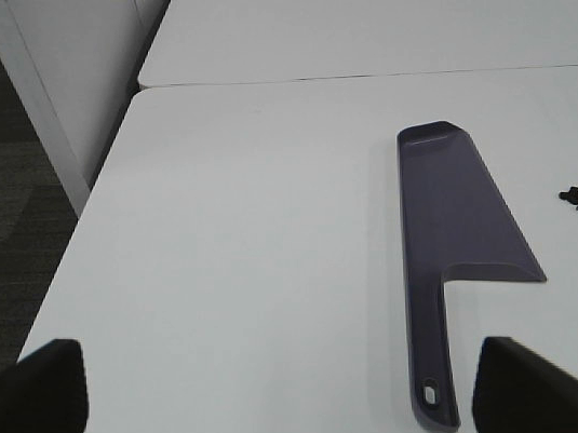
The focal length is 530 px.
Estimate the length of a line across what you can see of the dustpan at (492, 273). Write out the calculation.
Actual size ≈ 11.6 cm
Edges: (405, 279), (542, 271)
Size in pixels = √((542 − 405)² + (279 − 271)²) = 137 px
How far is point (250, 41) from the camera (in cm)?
77.8
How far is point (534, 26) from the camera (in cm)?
74.9
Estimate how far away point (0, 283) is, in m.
1.446
